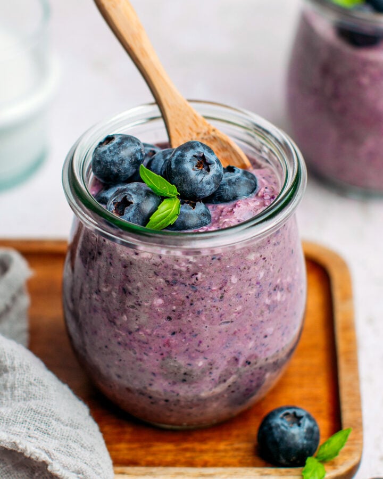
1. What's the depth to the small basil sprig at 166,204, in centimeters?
27.2
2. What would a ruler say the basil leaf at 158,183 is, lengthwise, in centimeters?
1.3
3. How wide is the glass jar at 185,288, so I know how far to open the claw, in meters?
0.071
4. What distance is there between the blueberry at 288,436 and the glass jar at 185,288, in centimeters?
6.1
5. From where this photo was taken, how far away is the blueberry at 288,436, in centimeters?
30.0
